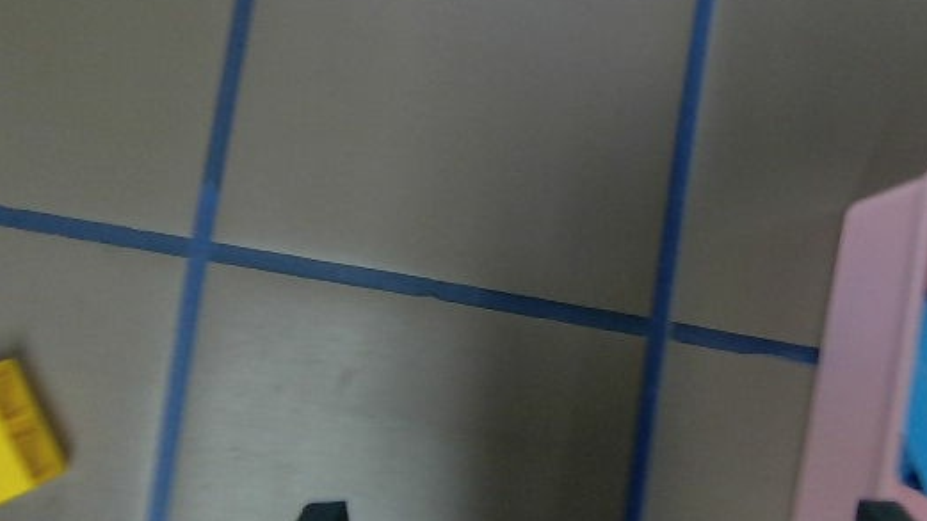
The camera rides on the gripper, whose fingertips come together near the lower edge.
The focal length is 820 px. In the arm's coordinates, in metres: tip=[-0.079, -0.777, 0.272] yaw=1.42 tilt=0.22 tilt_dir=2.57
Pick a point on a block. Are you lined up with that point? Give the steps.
Block: pixel (15, 450)
Spot straight below the gripper: (526, 373)
Offset right in the image ≈ -0.241 m
Offset up in the image ≈ -0.026 m
Image right, in the arm's axes = (cos(yaw), sin(yaw)) = (cos(1.42), sin(1.42)) = (0.150, 0.989)
Image up, in the arm's axes = (-sin(yaw), cos(yaw)) = (-0.989, 0.150)
Move = offset right × image right + offset up × image up = -0.241 × (0.150, 0.989) + (-0.026) × (-0.989, 0.150) = (-0.010, -0.242) m
Goal = tip + move = (-0.079, -0.777) + (-0.010, -0.242) = (-0.089, -1.019) m
Distance to move = √((-0.010)² + (-0.242)²) = 0.242 m
Lined up (within 0.02 m)? 0.242 ≥ 0.02, so no
